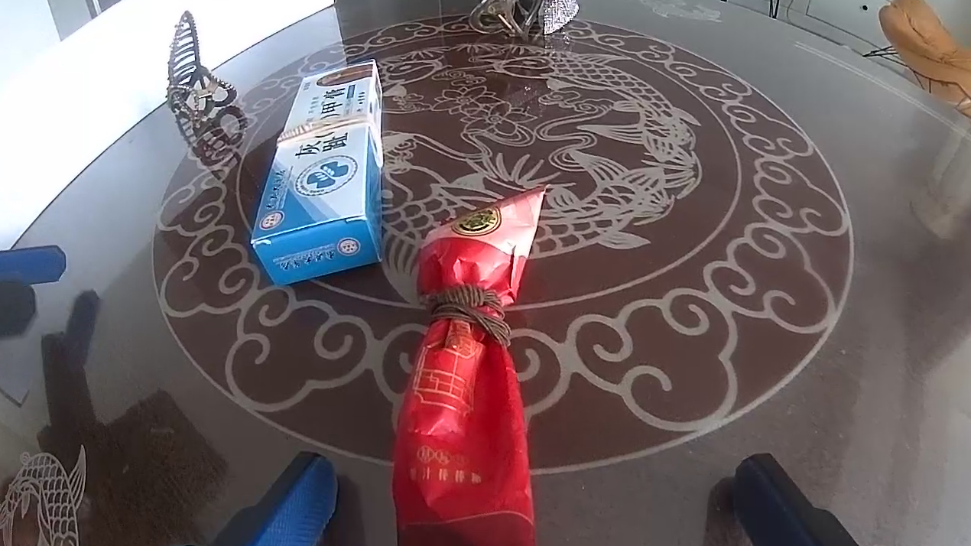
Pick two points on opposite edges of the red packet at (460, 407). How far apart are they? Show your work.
Actual span ≈ 2.6 cm
Edge pixels: (401, 407), (523, 408)
Span in the image = √((523 − 401)² + (408 − 407)²) = 122 px
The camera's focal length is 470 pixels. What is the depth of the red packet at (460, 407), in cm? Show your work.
Distance from the camera = focal length × actual span ÷ span in the image = 470 × 2.6 ÷ 122 = 10.0 cm
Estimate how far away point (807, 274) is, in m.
0.155
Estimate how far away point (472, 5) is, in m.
0.331
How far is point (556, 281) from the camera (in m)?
0.152
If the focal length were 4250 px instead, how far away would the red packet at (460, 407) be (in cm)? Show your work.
Distance from the camera = focal length × actual span ÷ span in the image = 4250 × 2.6 ÷ 122 = 90.6 cm
